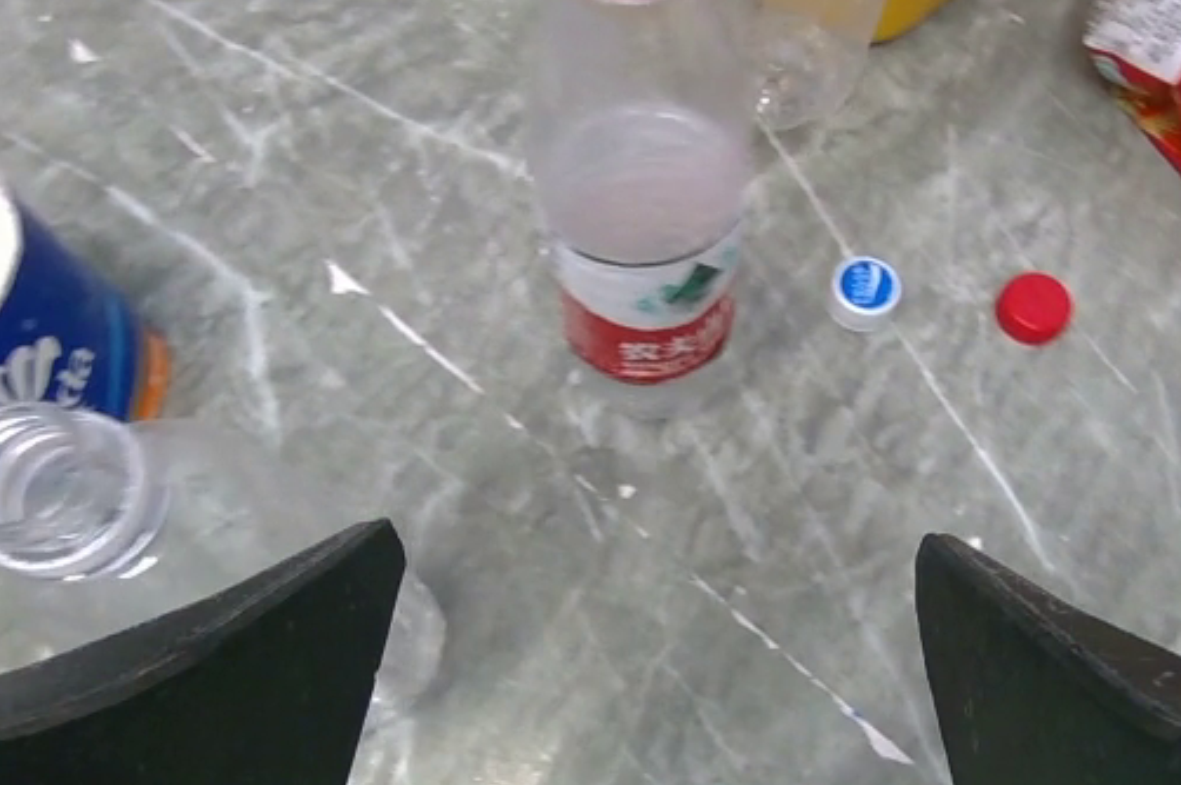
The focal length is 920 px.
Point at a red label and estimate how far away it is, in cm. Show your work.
Location: (629, 353)
Endpoints: (567, 337), (725, 340)
Size in pixels = √((725 - 567)² + (340 - 337)²) = 158 px
Real size ≈ 5.8 cm
Depth = focal length · real size / size in pixels = 920 · 5.8 / 158 = 33.8 cm
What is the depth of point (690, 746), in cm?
34.1
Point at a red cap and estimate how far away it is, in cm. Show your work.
Location: (1036, 306)
Endpoints: (1007, 334), (1059, 282)
Size in pixels = √((1059 - 1007)² + (334 - 282)²) = 74 px
Real size ≈ 3.2 cm
Depth = focal length · real size / size in pixels = 920 · 3.2 / 74 = 39.8 cm
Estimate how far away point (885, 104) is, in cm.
45.5
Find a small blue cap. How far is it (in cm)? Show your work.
Location: (864, 287)
Endpoints: (865, 257), (865, 330)
Size in pixels = 330 - 257 = 73 px
Real size ≈ 3.2 cm
Depth = focal length · real size / size in pixels = 920 · 3.2 / 73 = 40.3 cm
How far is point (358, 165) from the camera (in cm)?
43.3
